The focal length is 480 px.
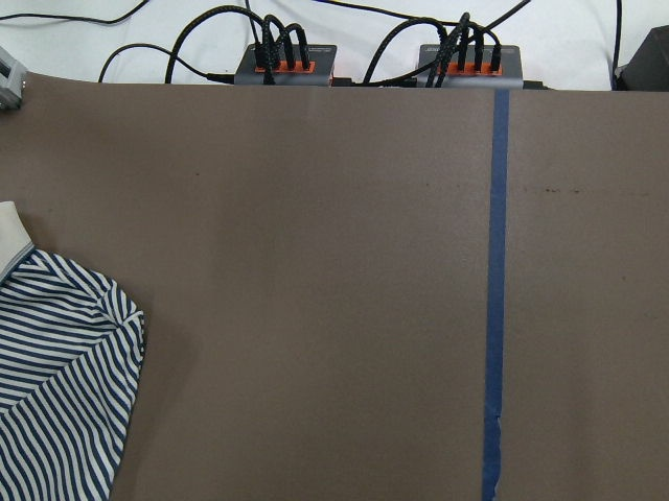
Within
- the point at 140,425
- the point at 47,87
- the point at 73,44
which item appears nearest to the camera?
the point at 140,425

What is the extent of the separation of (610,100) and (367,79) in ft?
0.618

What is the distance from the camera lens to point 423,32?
49.7 centimetres

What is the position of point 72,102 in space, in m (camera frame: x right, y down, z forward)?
(-0.213, -0.118, 0.390)

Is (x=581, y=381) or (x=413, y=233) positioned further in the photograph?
(x=413, y=233)

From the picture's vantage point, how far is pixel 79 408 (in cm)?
31.3

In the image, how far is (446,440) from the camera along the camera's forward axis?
282 millimetres

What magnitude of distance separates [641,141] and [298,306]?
0.255 m

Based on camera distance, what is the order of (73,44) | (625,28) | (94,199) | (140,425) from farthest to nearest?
(73,44)
(625,28)
(94,199)
(140,425)

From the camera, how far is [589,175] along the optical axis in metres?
0.321

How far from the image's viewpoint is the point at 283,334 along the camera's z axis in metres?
0.314

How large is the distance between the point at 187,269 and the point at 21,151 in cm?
17.9

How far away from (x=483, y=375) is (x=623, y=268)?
0.111 metres

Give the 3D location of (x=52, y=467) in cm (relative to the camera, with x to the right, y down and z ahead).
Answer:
(-17.9, 13.9, 30.5)

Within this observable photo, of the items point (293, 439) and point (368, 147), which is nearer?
point (293, 439)

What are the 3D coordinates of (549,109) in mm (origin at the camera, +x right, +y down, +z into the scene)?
(150, -98, 339)

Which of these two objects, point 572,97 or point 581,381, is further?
point 572,97

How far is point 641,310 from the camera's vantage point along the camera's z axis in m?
0.292

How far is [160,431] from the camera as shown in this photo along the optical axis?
305 mm

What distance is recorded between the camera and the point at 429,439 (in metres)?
0.284

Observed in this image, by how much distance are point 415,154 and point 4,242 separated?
11.67 inches

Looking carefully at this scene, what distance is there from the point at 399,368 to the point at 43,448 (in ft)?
0.767

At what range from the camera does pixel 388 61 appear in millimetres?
491
